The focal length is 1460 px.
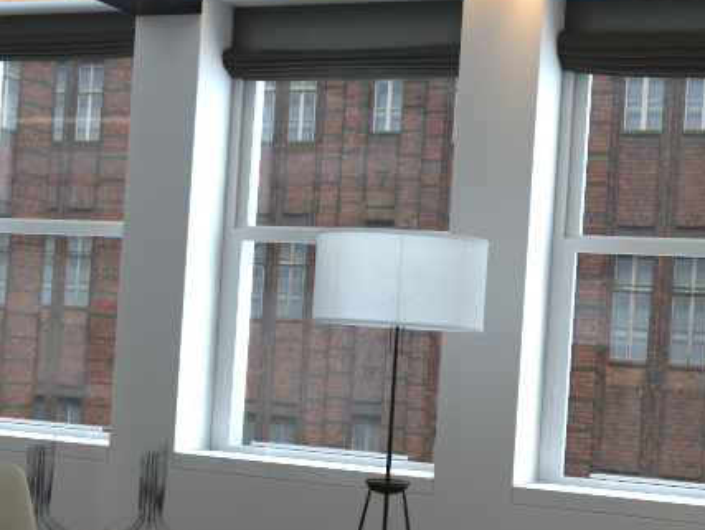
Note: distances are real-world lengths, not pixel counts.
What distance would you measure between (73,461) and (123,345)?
0.67m

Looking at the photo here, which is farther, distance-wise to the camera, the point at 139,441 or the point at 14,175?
the point at 14,175

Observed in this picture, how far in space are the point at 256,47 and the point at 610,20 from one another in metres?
1.91

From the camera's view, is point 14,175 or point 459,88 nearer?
point 459,88

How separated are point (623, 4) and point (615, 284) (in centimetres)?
131

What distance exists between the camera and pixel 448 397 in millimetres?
6786

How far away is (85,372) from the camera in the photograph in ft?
26.7

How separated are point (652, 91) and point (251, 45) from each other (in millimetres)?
2157

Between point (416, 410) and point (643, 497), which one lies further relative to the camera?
point (416, 410)

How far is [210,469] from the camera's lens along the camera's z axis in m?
7.34

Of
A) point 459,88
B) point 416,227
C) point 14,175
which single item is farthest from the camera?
point 14,175

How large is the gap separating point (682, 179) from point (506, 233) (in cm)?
87

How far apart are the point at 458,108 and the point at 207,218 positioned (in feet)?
5.07

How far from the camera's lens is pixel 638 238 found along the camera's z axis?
680 cm

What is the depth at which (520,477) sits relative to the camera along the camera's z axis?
22.0ft

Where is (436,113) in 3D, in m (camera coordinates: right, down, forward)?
(0.42, -0.75, 7.34)

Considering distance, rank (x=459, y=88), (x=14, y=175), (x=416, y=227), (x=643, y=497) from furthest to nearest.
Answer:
(x=14, y=175) > (x=416, y=227) > (x=459, y=88) > (x=643, y=497)

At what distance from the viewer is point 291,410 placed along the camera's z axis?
7.54m

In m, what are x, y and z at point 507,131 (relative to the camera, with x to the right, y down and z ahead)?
(0.72, -0.61, 6.75)

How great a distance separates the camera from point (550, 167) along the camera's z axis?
689 cm

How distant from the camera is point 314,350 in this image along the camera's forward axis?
24.6 ft

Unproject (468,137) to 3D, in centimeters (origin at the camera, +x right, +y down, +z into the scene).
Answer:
(54, -59, 684)

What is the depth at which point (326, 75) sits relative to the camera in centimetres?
754
